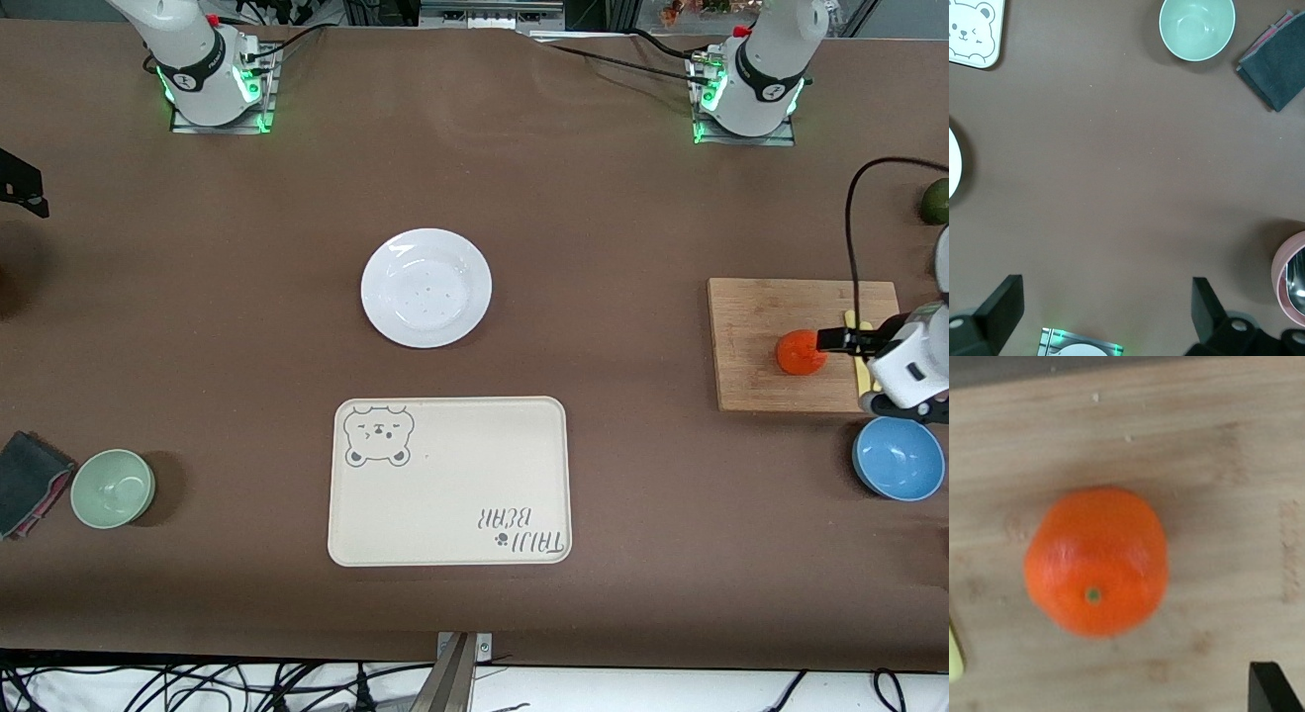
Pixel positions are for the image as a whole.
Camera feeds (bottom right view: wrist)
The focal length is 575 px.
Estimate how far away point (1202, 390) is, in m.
0.295
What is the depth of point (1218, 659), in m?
0.359
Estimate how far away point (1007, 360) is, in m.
0.301
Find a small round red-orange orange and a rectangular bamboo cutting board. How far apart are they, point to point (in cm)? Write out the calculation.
Small round red-orange orange: at (1095, 560), depth ~ 26.6 cm
Rectangular bamboo cutting board: at (1231, 467), depth ~ 31.0 cm
Gap across the image ~ 8.4 cm
Depth gap = 31.0 - 26.6 = 4.4 cm
Total distance = sqrt(gap across the image**2 + depth gap**2) = sqrt(8.4**2 + 4.4**2) = 9.5 cm
